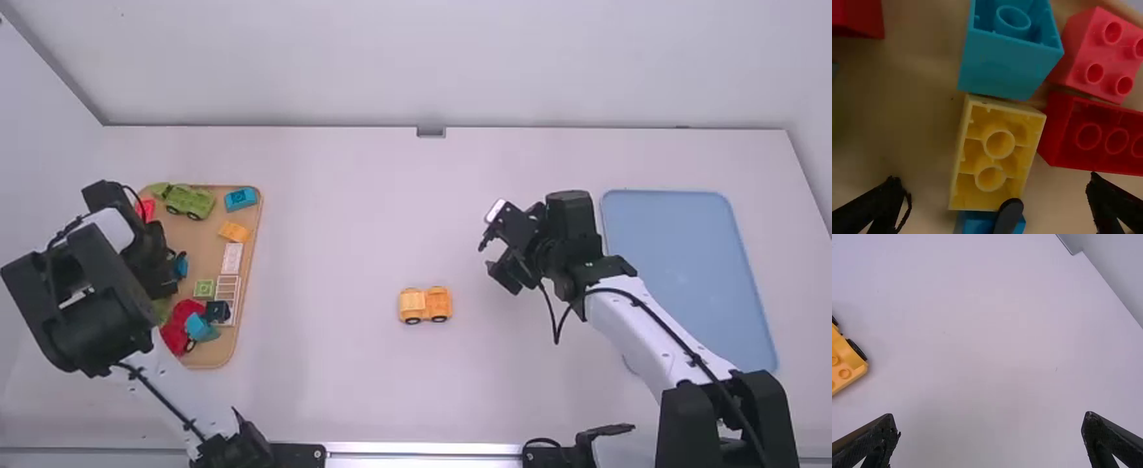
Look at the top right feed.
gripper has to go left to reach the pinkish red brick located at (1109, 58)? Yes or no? no
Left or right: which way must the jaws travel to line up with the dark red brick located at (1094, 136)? right
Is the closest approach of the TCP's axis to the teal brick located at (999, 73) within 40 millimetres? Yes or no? no
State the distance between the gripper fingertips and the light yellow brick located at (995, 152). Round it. approx. 2 centimetres
